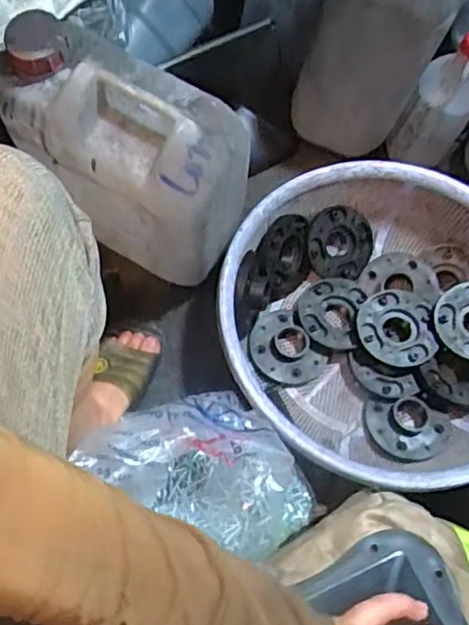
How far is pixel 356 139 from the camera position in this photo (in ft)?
2.892

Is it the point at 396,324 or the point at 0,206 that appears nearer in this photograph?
the point at 0,206

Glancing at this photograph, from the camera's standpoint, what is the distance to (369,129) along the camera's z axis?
0.868 m

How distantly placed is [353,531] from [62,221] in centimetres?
31.4

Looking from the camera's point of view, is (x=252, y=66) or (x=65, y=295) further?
(x=252, y=66)

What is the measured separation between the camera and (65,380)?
14.76 inches

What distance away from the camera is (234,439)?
56.2 centimetres

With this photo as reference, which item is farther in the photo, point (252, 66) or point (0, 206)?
point (252, 66)

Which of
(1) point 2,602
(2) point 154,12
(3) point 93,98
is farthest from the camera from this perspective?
(2) point 154,12

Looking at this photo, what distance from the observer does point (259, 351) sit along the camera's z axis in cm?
77.9

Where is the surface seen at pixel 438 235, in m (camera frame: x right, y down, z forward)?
(0.259, -0.099, 0.835)

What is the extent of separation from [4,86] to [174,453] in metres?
0.370

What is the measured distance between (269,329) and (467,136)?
0.414 m

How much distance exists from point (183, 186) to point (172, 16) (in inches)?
17.27

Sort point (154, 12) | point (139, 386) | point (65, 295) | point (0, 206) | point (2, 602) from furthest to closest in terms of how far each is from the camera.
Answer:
1. point (154, 12)
2. point (139, 386)
3. point (65, 295)
4. point (0, 206)
5. point (2, 602)

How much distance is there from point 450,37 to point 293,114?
212 mm

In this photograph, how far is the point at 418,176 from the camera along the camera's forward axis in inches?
30.71

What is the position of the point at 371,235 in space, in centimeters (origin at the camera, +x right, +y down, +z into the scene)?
(17.9, -10.2, 85.0)

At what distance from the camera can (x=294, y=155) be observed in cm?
91.2

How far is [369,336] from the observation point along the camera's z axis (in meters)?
0.772

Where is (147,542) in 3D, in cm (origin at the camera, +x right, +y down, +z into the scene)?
(-4.1, 10.8, 29.3)

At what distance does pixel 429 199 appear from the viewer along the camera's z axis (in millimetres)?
800

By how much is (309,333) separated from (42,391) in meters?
0.475
